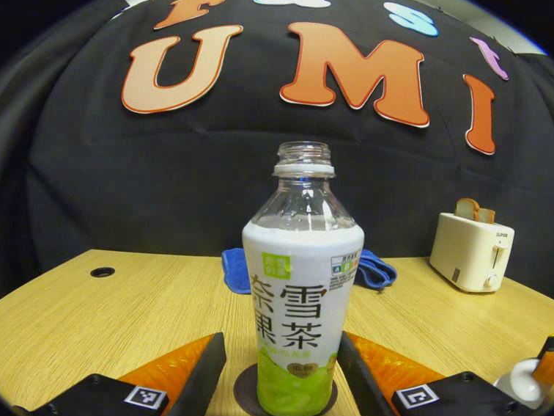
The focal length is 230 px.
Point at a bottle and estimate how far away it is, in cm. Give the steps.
Position in the image: (302, 314)
Endpoints: (249, 280), (353, 280)
Apparent size = 353 - 249 = 104 px
Actual size ≈ 4.7 cm
Distance from the camera = focal length * actual size / apparent size = 230 * 4.7 / 104 = 10.4 cm
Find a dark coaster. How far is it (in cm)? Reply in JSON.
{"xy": [245, 398], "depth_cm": 14.5}
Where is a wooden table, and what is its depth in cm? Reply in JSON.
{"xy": [118, 314], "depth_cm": 25.2}
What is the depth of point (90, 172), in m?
0.420
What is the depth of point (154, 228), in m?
0.484
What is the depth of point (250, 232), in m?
0.099
